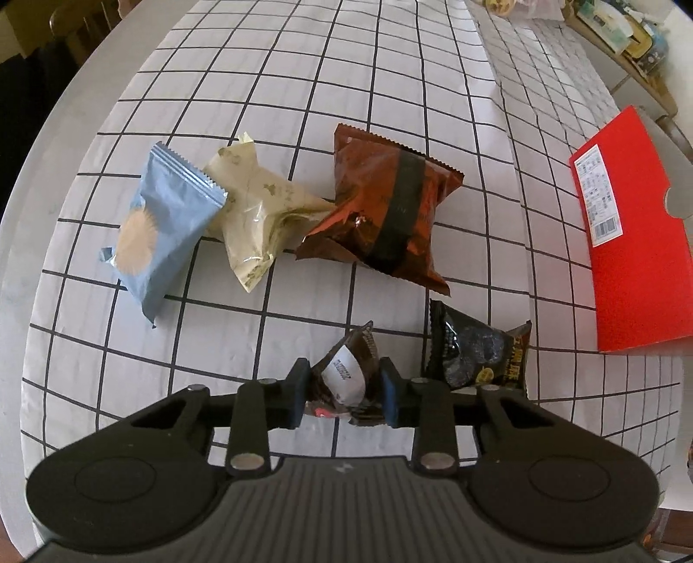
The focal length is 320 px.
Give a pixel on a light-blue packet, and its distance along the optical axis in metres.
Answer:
[160,225], 0.138 metres

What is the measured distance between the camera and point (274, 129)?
0.207m

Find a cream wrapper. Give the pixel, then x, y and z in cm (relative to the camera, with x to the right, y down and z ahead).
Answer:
[256, 208], at (-4.1, -3.8, 14.6)

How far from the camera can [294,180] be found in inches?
7.82

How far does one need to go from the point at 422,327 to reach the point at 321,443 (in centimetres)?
9.0

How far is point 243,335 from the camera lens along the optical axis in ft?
0.559

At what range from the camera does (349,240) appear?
15.3 centimetres

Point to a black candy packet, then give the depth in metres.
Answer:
(481,354), 0.162 metres

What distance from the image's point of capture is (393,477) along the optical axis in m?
0.055

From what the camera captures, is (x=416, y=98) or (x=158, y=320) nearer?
(x=158, y=320)

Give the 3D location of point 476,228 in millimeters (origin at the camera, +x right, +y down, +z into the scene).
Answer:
(95, -43, 215)

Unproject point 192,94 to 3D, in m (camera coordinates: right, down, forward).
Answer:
(-0.121, -0.155, 0.204)

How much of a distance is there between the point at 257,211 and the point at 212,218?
21mm

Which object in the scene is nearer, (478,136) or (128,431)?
(128,431)

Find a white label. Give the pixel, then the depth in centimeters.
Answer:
[346, 372], 13.0 centimeters

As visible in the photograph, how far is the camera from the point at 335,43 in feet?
0.803

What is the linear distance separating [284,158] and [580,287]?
260 millimetres

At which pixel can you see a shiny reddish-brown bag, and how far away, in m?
(385, 212), 0.149 m

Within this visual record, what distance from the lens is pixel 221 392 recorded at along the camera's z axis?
161 mm

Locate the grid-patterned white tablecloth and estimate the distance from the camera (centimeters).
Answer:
(302,87), 22.2 centimeters

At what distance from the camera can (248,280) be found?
0.149 meters

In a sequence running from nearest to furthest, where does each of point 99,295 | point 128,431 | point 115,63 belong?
point 128,431 → point 99,295 → point 115,63

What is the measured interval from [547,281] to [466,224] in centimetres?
8.4
